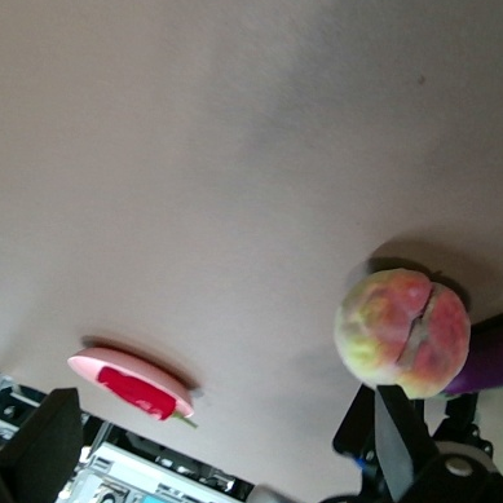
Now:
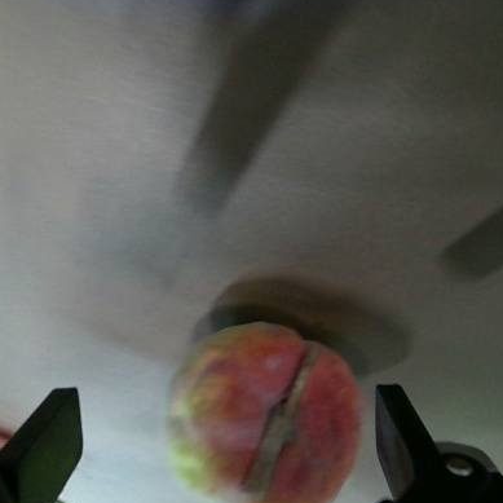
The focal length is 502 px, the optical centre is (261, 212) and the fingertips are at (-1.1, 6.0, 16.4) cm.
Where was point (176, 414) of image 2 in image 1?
[353, 320]
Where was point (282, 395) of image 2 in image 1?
[420, 312]
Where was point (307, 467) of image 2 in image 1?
[436, 356]
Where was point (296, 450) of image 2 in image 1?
[429, 345]
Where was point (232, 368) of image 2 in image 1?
[389, 294]
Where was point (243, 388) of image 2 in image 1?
[396, 306]
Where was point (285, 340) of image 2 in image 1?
[420, 280]
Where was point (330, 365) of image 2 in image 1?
[449, 297]
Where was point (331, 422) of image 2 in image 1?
[451, 331]
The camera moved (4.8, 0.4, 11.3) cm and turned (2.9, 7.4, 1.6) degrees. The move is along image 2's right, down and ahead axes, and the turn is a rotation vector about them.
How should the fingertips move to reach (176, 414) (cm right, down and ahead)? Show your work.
Match in image 1: (353, 320)
Lens distortion: small
Corrected for the turn = (353, 320) rotated by (-2.9, -7.4, -1.6) degrees = (291, 343)
Disparity in x = 291 - 176 = 115 px
Pixels from centre = 291 - 261 = 30 px
Depth = (focal length * move right - pixels from centre * move ahead) / disparity = (502 * 4.8 - 30 * 11.3) / 115 = (2409.6 - 339) / 115 = 2070.6 / 115 = 18.0 cm
Right of the camera = (x - centre x) * depth / focal length = (176 - 261) * 18.0 / 502 = -3.0 cm
Down from the camera = (y - centre y) * depth / focal length = (414 - 212) * 18.0 / 502 = 7.2 cm
Offset = (right, down, depth) - fingertips = (-3.0, 7.2, 18.0) - (-1.1, 6.0, 16.4) = (-1.9, 1.2, 1.6) cm
Between the fingers? maybe
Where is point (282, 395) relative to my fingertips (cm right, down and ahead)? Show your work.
Match in image 1: (420, 312)
Lens distortion: small
Corrected for the turn = (420, 312) rotated by (-2.9, -7.4, -1.6) degrees = (355, 332)
Disparity in x = 355 - 282 = 73 px
Pixels from centre = 355 - 261 = 94 px
Depth = (focal length * move right - pixels from centre * move ahead) / disparity = (502 * 4.8 - 94 * 11.3) / 73 = (2409.6 - 1062.2) / 73 = 1347.4 / 73 = 18.5 cm
Right of the camera = (x - centre x) * depth / focal length = (282 - 261) * 18.5 / 502 = 0.8 cm
Down from the camera = (y - centre y) * depth / focal length = (395 - 212) * 18.5 / 502 = 6.7 cm
Offset = (right, down, depth) - fingertips = (0.8, 6.7, 18.5) - (-1.1, 6.0, 16.4) = (1.9, 0.7, 2.1) cm
Between the fingers? no
